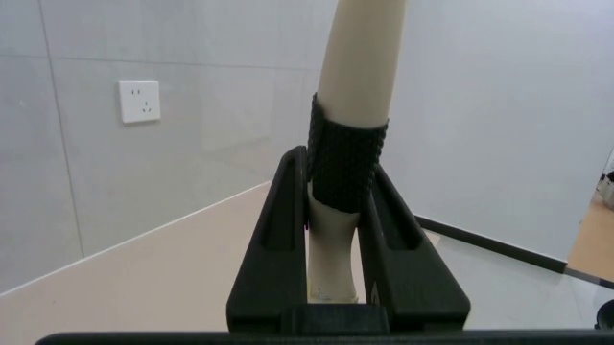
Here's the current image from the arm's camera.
Operator: Is the spot at <59, 51> farther from the camera than the spot at <101, 130>?
Robot: Nope
Operator: distance camera the spot at <95, 80>
In meters, please. Leave out the unit.
Robot: 0.513
Operator: The spot at <53, 82> vs the spot at <92, 157>: is the first one nearer the camera?
Robot: Yep
Operator: The spot at <65, 53> is how far from the camera? In meters, please. Leave out the unit.
Robot: 0.468
Operator: Depth to the spot at <80, 82>, please. In meters, please. Leave out the unit.
Robot: 0.496
